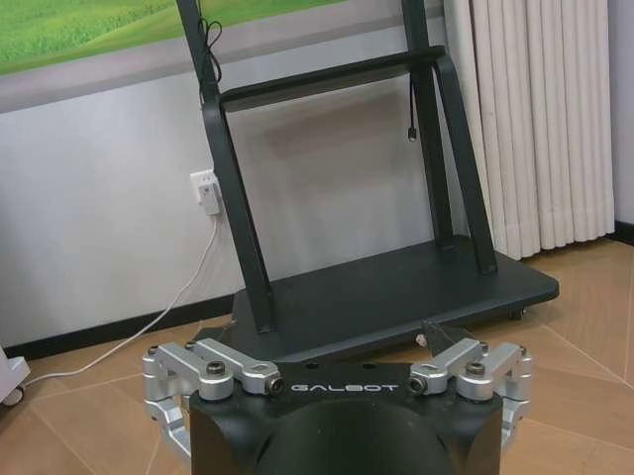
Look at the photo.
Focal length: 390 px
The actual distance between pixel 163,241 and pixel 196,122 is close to thirty-five centimetres.
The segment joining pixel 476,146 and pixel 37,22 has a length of one hundred fourteen centimetres.
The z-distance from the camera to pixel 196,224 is one hundred twelve centimetres.
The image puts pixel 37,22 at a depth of ninety-five centimetres.
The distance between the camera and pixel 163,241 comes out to one hundred twelve centimetres.
